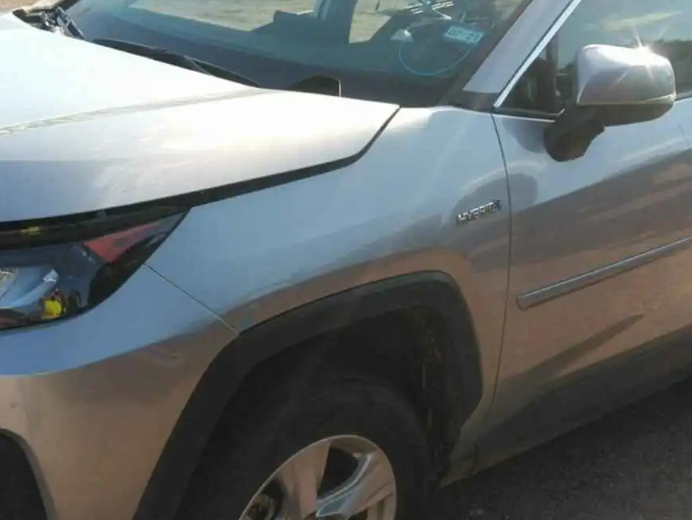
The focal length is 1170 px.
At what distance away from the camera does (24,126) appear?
7.72 feet

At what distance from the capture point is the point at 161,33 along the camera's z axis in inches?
128

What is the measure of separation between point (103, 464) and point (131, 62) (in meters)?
1.24

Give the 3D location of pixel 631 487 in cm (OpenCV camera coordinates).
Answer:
(94, 75, 388)

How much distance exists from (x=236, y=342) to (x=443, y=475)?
3.17ft

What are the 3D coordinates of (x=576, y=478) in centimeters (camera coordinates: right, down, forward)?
(76, 73, 389)

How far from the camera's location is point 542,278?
291 cm

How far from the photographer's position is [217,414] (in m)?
2.22

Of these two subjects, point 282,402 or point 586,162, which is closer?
point 282,402

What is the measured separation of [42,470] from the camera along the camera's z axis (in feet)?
6.61

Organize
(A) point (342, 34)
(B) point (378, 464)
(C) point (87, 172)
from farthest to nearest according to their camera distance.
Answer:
(A) point (342, 34)
(B) point (378, 464)
(C) point (87, 172)

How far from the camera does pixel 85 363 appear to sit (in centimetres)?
200

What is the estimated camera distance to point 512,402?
3028 millimetres

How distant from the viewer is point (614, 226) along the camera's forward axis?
121 inches

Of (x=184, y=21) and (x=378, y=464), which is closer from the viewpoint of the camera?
(x=378, y=464)

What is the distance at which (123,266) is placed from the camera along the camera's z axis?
2.09m

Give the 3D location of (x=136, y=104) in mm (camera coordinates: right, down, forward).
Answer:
(-459, -339, 2558)

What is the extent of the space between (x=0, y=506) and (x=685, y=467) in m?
2.72

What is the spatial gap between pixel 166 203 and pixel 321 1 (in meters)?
1.35

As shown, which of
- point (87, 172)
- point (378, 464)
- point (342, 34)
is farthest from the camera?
point (342, 34)

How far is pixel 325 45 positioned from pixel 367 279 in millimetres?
891

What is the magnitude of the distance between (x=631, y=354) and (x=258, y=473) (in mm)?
1468

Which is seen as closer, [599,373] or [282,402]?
[282,402]
